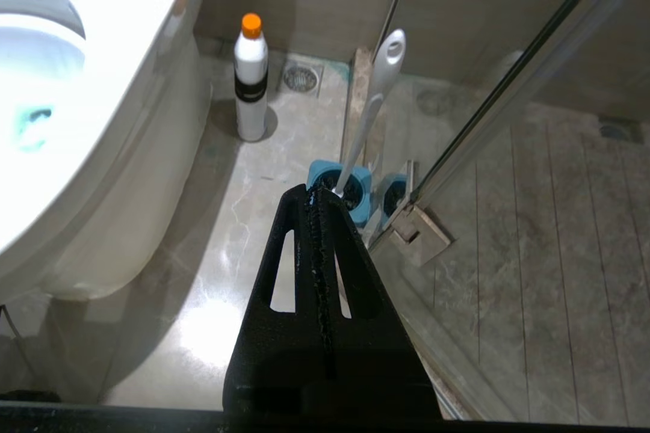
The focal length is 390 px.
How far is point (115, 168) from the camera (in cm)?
42.4
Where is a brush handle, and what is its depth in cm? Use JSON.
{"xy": [389, 59], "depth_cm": 37.5}
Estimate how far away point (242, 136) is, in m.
0.837
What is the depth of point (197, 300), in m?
0.703
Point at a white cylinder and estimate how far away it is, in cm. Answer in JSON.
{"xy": [250, 52], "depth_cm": 64.1}
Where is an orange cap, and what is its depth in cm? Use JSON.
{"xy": [250, 23], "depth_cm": 61.2}
